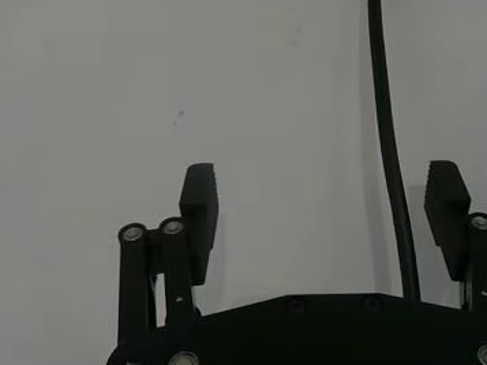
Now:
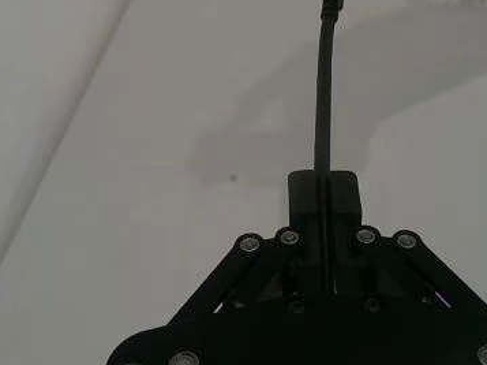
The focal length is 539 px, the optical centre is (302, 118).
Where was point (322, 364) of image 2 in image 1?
on the gripper
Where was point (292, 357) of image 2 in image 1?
on the gripper
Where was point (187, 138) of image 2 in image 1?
out of view
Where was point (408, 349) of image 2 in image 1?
on the gripper
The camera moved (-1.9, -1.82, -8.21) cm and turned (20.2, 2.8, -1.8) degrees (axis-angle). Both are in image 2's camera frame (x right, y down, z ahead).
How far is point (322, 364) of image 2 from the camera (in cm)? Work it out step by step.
Match in image 1: it moves with the camera, so can't triangulate
Depth ≈ 10.3 cm
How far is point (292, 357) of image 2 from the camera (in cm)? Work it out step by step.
Match in image 1: it moves with the camera, so can't triangulate
Depth ≈ 10.5 cm
